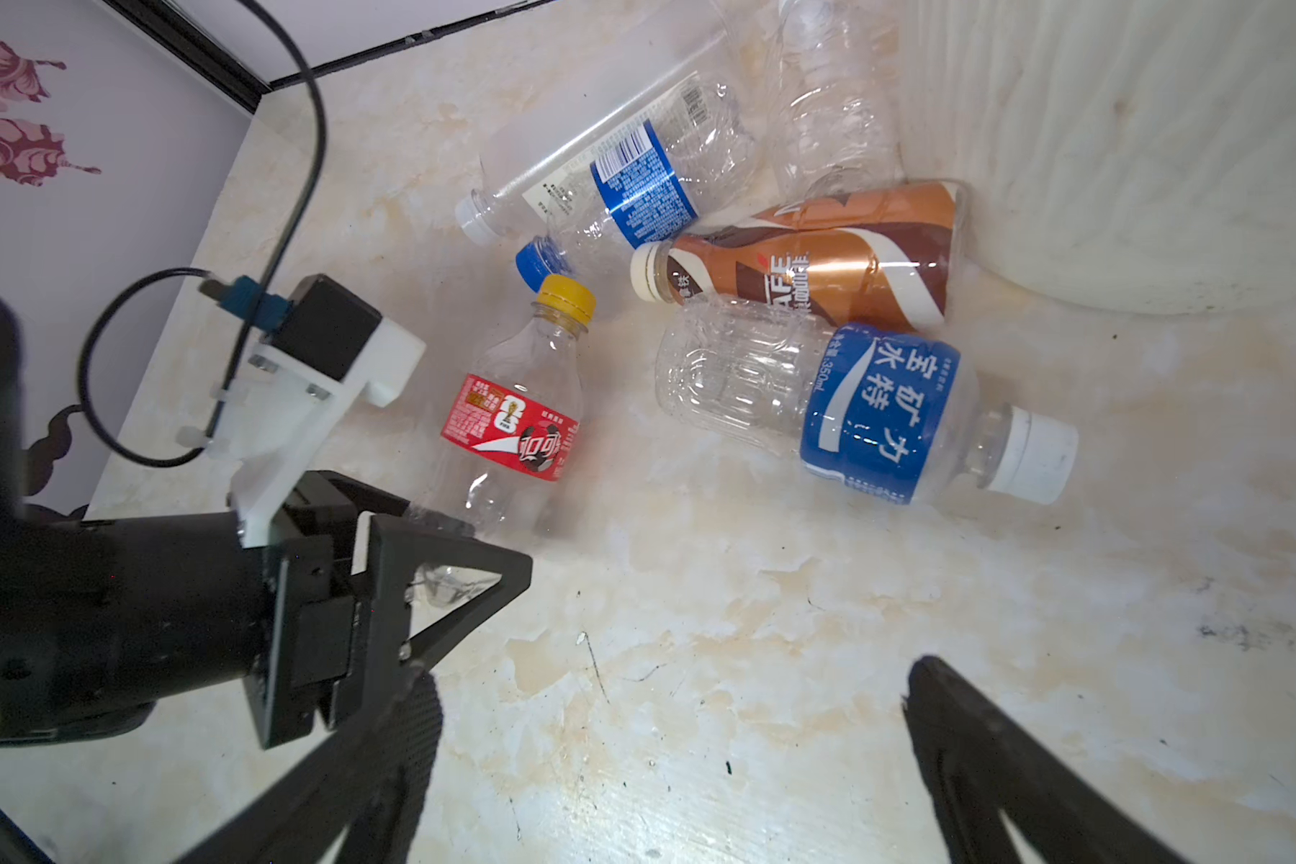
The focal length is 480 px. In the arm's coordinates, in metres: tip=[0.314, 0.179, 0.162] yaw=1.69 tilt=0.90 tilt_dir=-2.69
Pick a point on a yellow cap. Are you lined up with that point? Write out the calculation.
Yellow cap: at (564, 292)
Spot straight below the gripper: (787, 640)
Gap right in the picture ≈ -0.097 m
Gap up in the picture ≈ 0.165 m
Picture right, in the arm's axes = (cos(yaw), sin(yaw)) = (cos(1.69), sin(1.69)) = (-0.119, 0.993)
Picture up, in the arm's axes = (-sin(yaw), cos(yaw)) = (-0.993, -0.119)
Move = gap right × picture right + gap up × picture up = -0.097 × (-0.119, 0.993) + 0.165 × (-0.993, -0.119) = (-0.152, -0.116) m
Target = tip + move = (0.314, 0.179) + (-0.152, -0.116) = (0.162, 0.063) m
Distance to move = √((-0.152)² + (-0.116)²) = 0.191 m
Lined up (within 0.02 m)? 0.191 ≥ 0.02, so no
